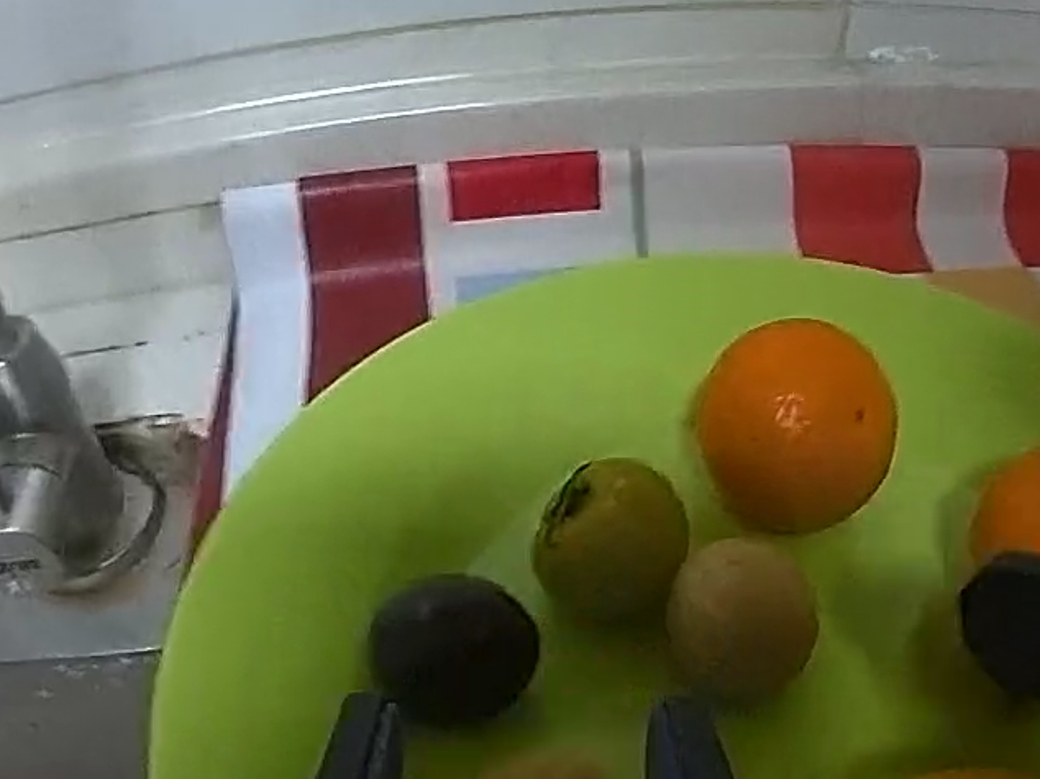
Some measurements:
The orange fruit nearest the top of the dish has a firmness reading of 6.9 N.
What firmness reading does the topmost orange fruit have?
6.9 N
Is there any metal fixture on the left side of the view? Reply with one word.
Yes
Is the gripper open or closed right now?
The gripper is open, with a gap between its two dark fingers.
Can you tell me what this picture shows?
A gripper's dark fingertips reach over a lime-green dish holding several round fruits, with a patterned red and white cloth or mat behind it and a metal fixture to the left.
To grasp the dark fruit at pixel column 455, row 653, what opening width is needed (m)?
0.027
